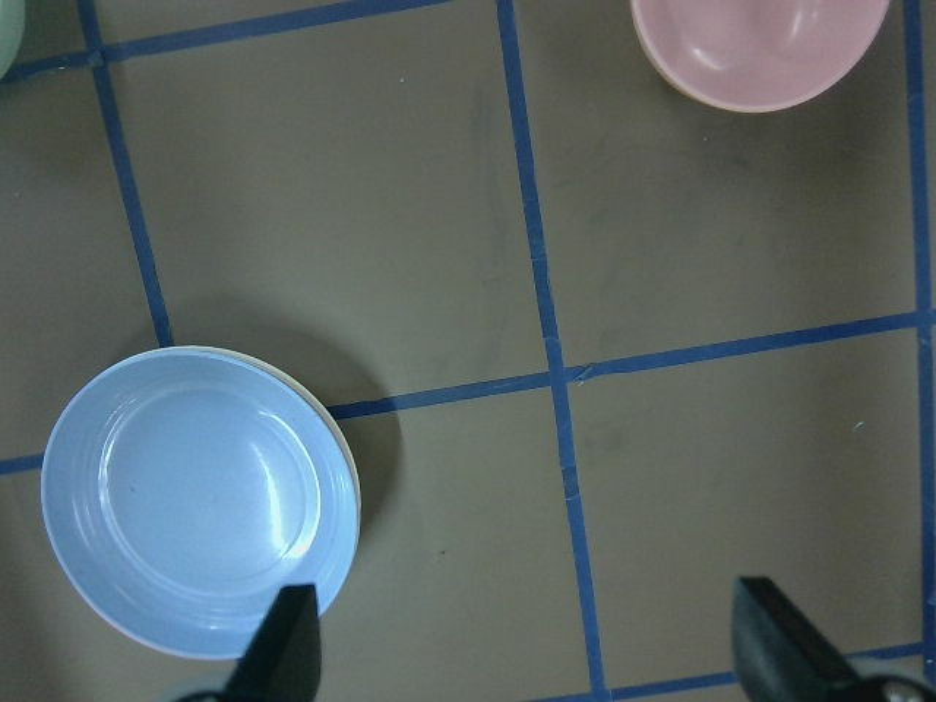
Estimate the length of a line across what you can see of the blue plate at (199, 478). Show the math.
Actual size ≈ 20.2 cm
Edge pixels: (64, 569), (336, 426)
Size in the image = √((336 − 64)² + (569 − 426)²) = 307 px
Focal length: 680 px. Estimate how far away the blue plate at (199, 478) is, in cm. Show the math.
Depth = focal length × actual size / size in the image = 680 × 20.2 / 307 = 44.7 cm
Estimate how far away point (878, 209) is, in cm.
41.8
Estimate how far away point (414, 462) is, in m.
0.455
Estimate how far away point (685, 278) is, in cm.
42.8
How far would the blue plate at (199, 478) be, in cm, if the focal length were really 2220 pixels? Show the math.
Depth = focal length × actual size / size in the image = 2220 × 20.2 / 307 = 146.1 cm
